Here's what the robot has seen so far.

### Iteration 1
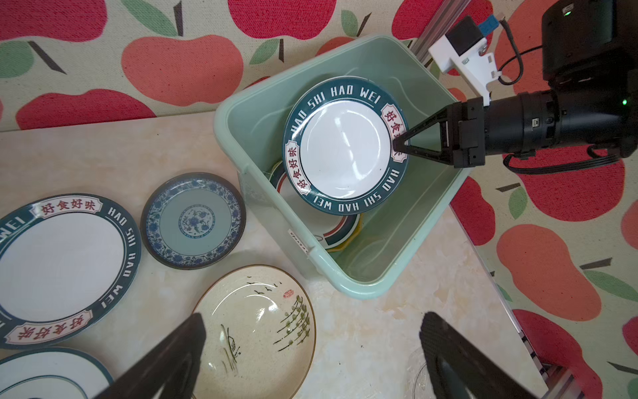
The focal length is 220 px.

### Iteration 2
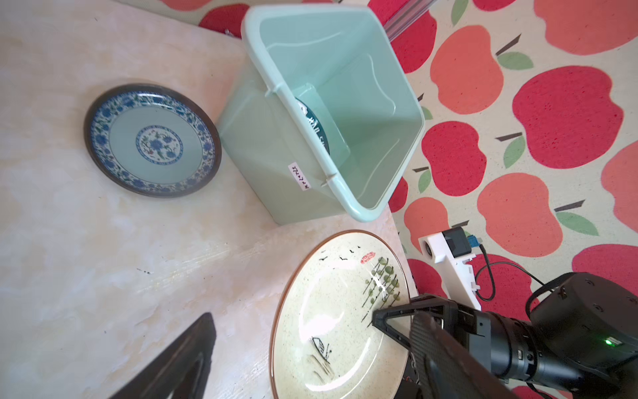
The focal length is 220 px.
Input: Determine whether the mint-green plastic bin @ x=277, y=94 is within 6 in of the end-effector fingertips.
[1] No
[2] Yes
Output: [1]
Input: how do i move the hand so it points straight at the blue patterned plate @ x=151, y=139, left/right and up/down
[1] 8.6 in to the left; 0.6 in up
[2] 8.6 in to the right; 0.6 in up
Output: [1]

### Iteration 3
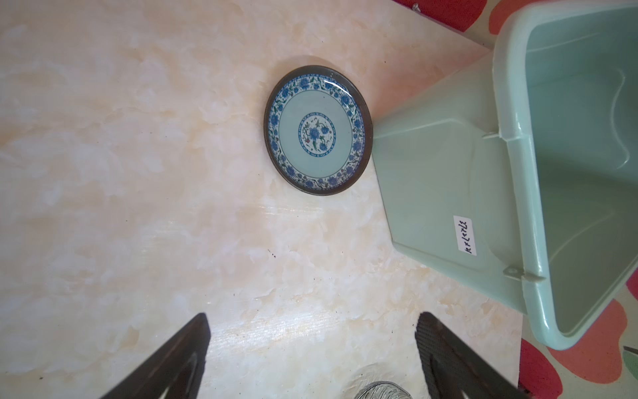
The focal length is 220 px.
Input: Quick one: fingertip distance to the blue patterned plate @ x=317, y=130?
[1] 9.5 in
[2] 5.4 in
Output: [1]

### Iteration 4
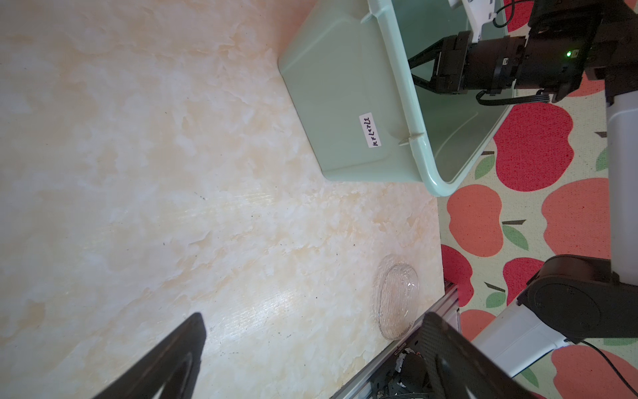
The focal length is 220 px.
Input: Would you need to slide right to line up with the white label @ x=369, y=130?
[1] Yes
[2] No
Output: [1]
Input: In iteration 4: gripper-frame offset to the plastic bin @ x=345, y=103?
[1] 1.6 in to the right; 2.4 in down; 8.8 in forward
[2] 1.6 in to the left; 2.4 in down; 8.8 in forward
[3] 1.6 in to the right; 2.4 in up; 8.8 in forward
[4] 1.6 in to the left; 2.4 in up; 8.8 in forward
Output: [3]
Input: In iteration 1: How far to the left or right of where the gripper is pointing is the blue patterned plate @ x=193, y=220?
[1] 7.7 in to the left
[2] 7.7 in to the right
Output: [1]
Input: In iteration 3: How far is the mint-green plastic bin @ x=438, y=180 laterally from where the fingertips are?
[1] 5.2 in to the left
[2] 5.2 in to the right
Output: [2]
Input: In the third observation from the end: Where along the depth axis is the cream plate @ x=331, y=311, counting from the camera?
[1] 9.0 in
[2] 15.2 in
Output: [1]
